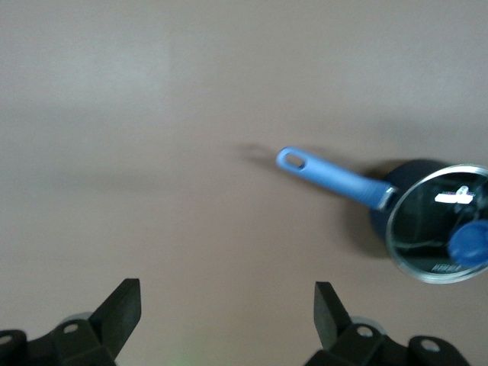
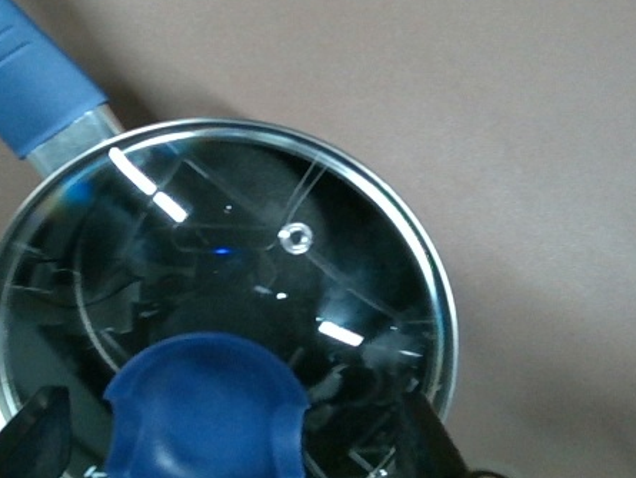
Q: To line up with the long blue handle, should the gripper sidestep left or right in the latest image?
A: left
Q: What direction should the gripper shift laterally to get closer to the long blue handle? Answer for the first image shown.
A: right
